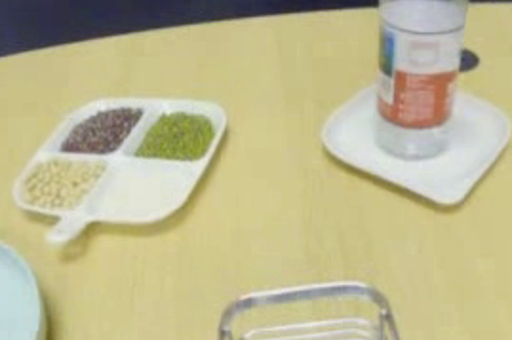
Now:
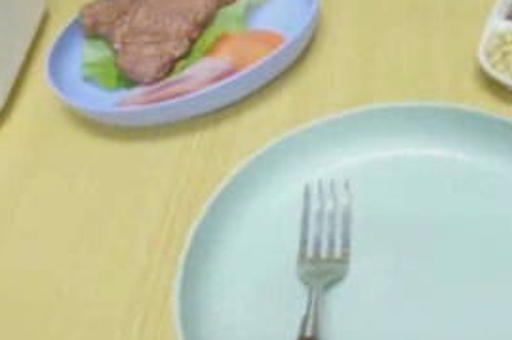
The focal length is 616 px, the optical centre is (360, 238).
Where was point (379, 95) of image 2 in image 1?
out of view
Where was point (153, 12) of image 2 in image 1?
out of view
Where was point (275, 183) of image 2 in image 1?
out of view
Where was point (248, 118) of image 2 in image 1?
out of view
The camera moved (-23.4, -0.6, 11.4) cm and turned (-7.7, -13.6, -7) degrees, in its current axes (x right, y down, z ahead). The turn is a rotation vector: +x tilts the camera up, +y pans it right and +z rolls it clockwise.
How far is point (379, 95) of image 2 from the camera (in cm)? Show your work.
In image 1: out of view, so can't triangulate
Depth by eye ≈ 37.5 cm
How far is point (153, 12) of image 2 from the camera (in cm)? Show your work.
In image 1: out of view, so can't triangulate
Depth by eye ≈ 40.1 cm
